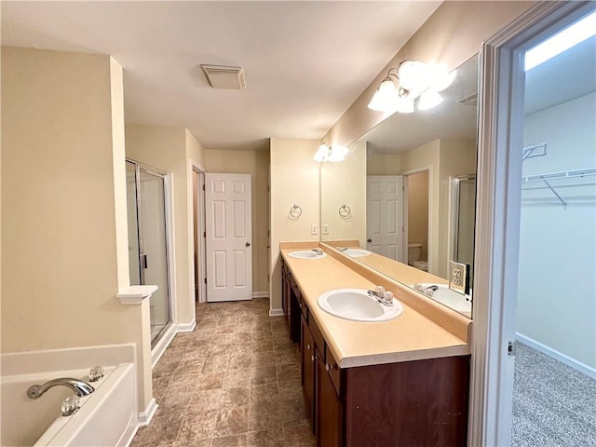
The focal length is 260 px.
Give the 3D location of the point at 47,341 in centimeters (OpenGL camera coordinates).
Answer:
(-152, -71, -156)

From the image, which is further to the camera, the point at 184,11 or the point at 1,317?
the point at 1,317

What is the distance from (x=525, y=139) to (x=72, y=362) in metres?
4.02

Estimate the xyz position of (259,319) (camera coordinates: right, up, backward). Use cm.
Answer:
(-49, -123, -329)

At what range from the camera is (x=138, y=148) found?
2.82 meters

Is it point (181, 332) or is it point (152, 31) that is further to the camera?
point (181, 332)

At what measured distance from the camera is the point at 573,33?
121 cm

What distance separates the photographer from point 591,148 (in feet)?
6.54

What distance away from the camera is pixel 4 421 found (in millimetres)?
1421

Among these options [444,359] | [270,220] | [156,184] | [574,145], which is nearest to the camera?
[444,359]

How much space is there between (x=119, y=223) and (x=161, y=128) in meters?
1.64

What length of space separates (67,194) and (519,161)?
89.2 inches

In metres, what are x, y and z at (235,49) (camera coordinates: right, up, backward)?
(-0.37, 1.01, -1.49)

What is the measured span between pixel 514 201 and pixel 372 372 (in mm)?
825

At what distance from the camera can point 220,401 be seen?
73.6 inches

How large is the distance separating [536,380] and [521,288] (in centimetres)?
85

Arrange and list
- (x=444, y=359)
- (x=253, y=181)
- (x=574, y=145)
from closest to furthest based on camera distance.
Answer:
(x=444, y=359)
(x=574, y=145)
(x=253, y=181)

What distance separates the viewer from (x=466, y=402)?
1062 millimetres

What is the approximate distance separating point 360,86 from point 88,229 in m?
2.09

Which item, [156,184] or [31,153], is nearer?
[31,153]

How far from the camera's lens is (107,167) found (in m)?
1.58

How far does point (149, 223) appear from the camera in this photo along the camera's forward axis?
9.05 feet

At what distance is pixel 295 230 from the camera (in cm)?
336
